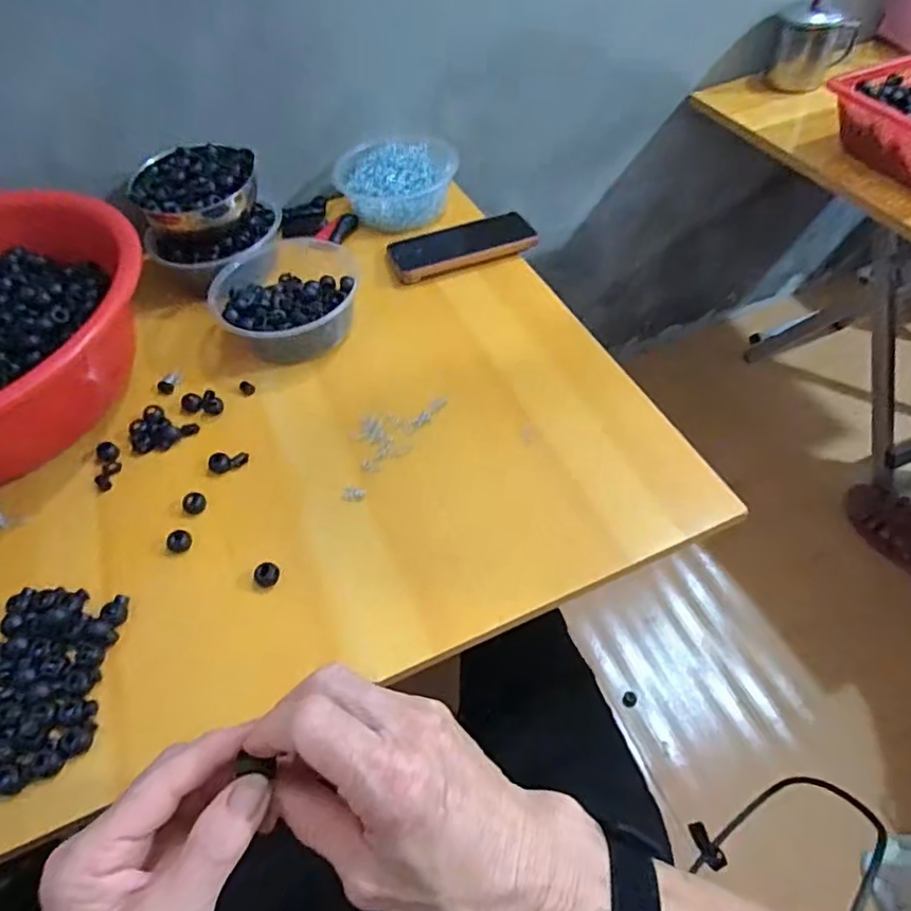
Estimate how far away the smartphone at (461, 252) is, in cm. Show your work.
Edge pixels: (390, 268), (532, 227)
Real size parallel to the image plane ≈ 16.7 cm
Apparent size = √((532 - 390)² + (268 - 227)²) = 148 px
Focal length ≈ 610 px
Distance from the camera = focal length × real size / apparent size = 610 × 16.7 / 148 = 68.8 cm
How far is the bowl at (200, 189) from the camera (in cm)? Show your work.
Edge pixels: (128, 189), (256, 189)
Real size parallel to the image plane ≈ 13.5 cm
Apparent size = 256 - 128 = 128 px
Distance from the camera = focal length × real size / apparent size = 610 × 13.5 / 128 = 64.3 cm
